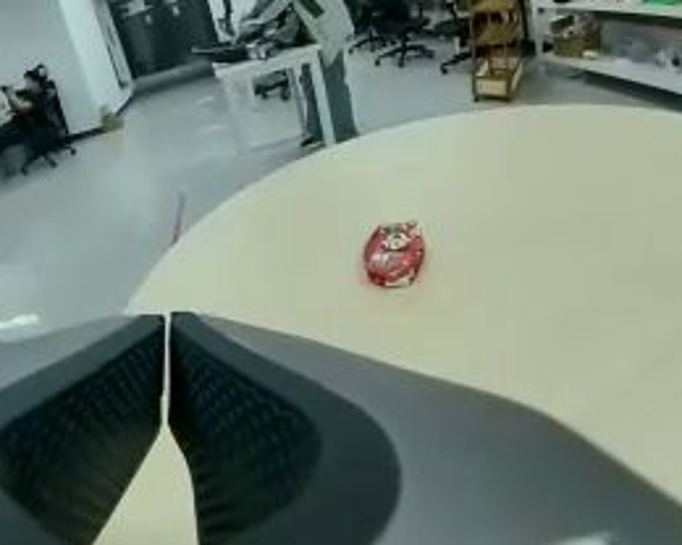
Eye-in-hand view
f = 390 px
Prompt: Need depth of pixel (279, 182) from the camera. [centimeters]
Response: 71.9

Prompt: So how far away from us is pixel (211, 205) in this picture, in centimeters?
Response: 227.9

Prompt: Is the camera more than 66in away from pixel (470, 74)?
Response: yes

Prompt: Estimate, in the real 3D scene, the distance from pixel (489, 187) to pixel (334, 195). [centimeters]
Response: 23.2

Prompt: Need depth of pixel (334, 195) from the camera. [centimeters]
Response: 65.9

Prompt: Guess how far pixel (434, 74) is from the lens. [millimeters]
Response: 3733

